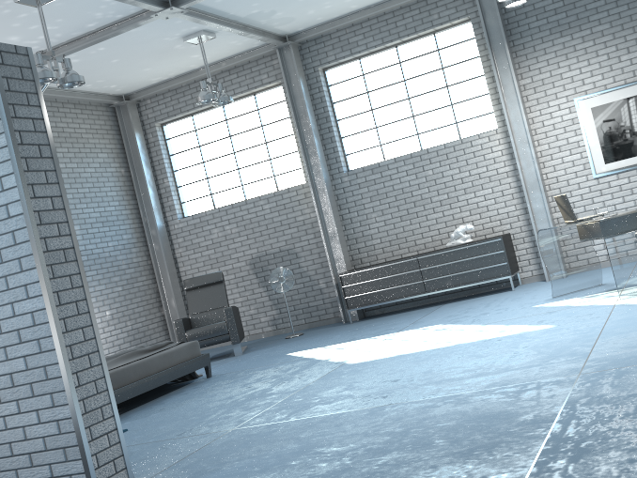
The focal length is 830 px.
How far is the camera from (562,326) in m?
6.55

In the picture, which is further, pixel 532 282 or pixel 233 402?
pixel 532 282

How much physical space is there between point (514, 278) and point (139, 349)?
4826 millimetres

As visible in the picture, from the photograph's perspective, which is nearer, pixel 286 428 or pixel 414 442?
pixel 414 442

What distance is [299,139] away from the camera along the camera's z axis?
37.3 ft

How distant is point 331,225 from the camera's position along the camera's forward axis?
37.3ft

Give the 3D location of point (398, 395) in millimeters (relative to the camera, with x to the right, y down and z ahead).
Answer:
(523, 1019, 5419)

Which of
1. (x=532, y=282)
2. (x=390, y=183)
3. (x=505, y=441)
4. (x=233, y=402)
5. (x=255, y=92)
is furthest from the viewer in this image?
(x=255, y=92)

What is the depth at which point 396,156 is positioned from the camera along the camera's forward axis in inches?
446

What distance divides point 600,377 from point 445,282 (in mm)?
5957

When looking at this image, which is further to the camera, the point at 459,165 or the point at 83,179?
the point at 83,179

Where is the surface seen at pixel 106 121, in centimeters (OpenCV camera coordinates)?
(-314, -174, 1244)

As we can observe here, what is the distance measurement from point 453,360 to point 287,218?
5.93m

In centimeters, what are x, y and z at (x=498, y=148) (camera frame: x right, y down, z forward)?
(230, -115, 1056)

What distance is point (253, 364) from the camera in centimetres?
917

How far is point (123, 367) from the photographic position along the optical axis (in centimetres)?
785

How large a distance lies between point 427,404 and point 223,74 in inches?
322

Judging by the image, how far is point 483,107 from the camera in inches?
425

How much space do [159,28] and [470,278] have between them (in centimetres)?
480

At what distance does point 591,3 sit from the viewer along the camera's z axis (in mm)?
9935

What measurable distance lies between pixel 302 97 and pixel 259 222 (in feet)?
6.42

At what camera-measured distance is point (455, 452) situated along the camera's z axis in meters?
3.80

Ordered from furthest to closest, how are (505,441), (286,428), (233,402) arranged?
(233,402) > (286,428) > (505,441)
